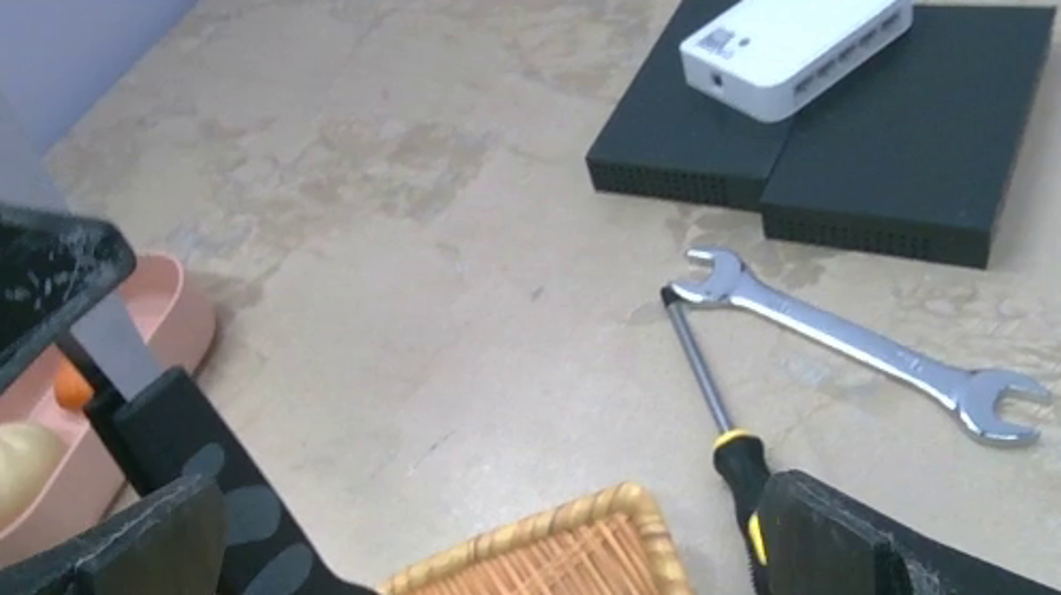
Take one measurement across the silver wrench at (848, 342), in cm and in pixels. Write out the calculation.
Actual span ~ 13.8 cm
Opposite edges: (698, 279), (995, 404)
Span in the image = sqrt((995 - 698)**2 + (404 - 279)**2) = 322 px
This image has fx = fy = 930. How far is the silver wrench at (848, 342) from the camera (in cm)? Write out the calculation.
Depth = focal length * actual span / span in the image = 930 * 13.8 / 322 = 39.9 cm
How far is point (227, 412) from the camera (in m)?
0.487
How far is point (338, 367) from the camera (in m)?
0.483
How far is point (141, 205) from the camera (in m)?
0.638
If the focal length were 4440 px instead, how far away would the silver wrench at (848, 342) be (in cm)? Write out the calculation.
Depth = focal length * actual span / span in the image = 4440 * 13.8 / 322 = 190.3 cm
